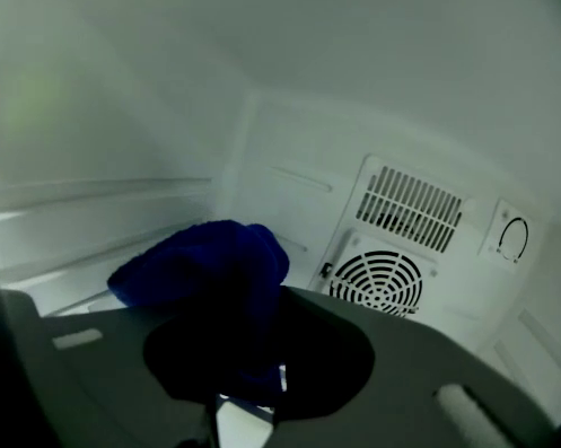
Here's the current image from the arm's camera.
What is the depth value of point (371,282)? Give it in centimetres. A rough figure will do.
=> 13
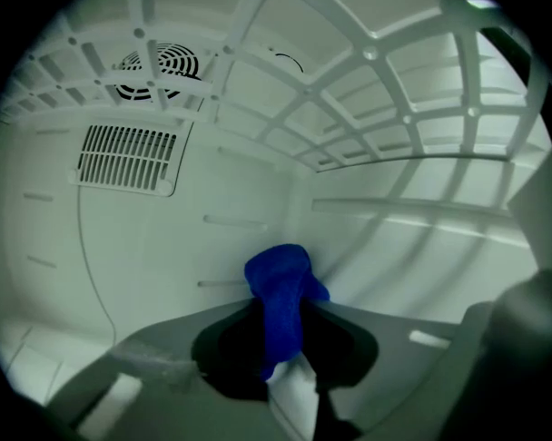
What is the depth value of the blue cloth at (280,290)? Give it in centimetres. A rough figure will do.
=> 8
